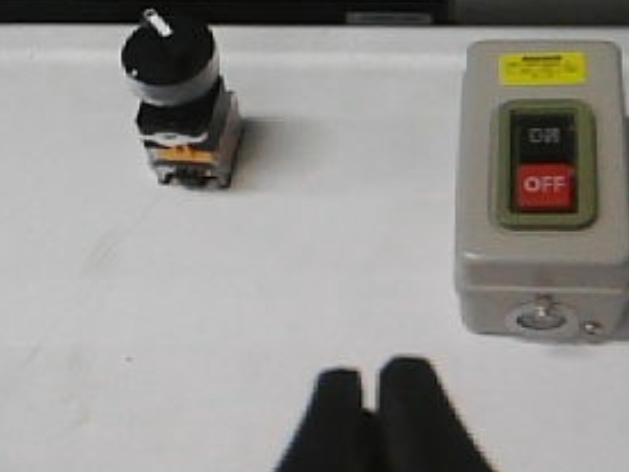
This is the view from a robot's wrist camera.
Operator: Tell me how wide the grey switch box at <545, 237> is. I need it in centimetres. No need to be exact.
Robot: Roughly 6cm.
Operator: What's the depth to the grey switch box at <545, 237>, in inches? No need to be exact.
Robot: Roughly 14in.
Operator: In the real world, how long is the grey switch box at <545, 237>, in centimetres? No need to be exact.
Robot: Roughly 11cm.
